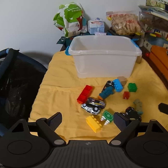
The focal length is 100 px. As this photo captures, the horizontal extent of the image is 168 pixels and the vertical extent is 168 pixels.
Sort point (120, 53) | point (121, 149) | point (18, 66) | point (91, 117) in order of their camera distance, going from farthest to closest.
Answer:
point (18, 66), point (120, 53), point (91, 117), point (121, 149)

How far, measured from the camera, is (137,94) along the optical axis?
34.3 centimetres

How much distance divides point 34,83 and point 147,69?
2.605ft

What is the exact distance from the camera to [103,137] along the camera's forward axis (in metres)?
0.24

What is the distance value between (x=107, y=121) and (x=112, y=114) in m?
0.04

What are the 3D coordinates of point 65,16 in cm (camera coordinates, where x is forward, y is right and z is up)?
(52.4, -12.4, 45.6)

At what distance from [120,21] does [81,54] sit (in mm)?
514

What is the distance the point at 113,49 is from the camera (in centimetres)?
47.3

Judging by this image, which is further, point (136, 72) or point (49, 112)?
point (136, 72)

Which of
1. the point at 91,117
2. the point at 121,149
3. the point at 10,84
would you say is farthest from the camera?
the point at 10,84

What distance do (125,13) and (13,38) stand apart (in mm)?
1074

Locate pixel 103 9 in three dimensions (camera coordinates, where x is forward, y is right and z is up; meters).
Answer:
(0.610, 0.151, 0.616)

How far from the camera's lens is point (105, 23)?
0.70 metres

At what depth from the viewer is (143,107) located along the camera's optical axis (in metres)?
0.30

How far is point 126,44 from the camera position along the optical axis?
42.7cm

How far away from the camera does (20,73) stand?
730mm

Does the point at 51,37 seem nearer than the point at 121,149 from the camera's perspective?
No

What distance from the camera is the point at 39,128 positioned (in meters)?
0.08

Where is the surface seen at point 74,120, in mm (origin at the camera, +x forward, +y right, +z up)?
(292, -30, -114)

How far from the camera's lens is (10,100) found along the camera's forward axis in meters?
0.55

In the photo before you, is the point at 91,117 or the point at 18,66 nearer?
the point at 91,117

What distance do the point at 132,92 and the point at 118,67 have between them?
0.12 metres

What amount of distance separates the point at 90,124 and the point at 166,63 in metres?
0.53
